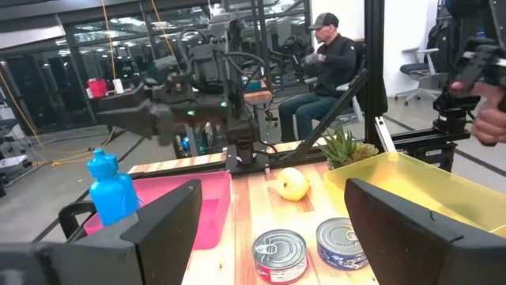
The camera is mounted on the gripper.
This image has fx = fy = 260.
How far back from the lens is the fruit located at <292, 188>, in centimetres? Return JSON.

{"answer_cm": 54.8}

Please check if the fruit located at <292, 188>'s width goes beyond 4 centimetres. Return JSON.

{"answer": true}

If I'm looking through this camera, how far away is the can located at <280, 248>, in centimetres? Return JSON.

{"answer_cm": 39.6}

Please give distance of the can located at <280, 248> from the fruit located at <292, 188>. Measure in centimetres. Return JSON.

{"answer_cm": 17.1}

